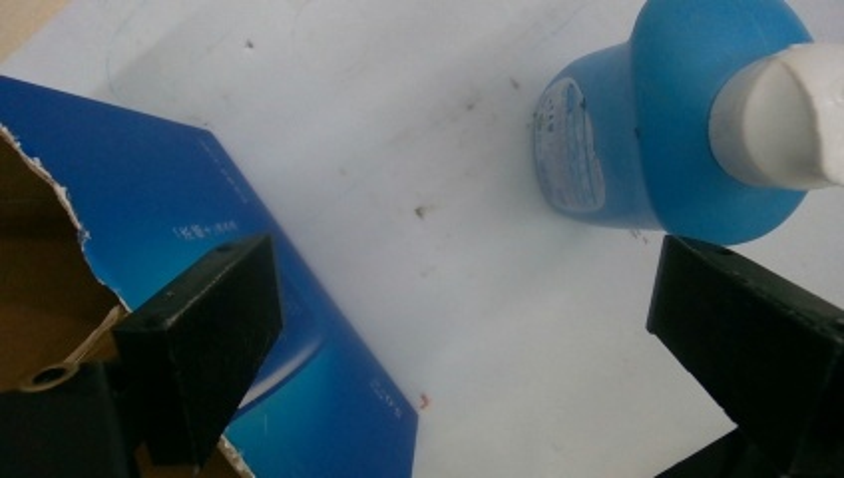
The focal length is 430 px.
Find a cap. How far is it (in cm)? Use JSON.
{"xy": [781, 120], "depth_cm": 9.3}
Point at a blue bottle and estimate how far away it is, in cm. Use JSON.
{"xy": [645, 140], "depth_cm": 12.8}
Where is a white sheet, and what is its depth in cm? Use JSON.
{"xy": [399, 128], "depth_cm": 28.3}
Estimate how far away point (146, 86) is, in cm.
28.5
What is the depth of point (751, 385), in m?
0.073
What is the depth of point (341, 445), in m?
0.199
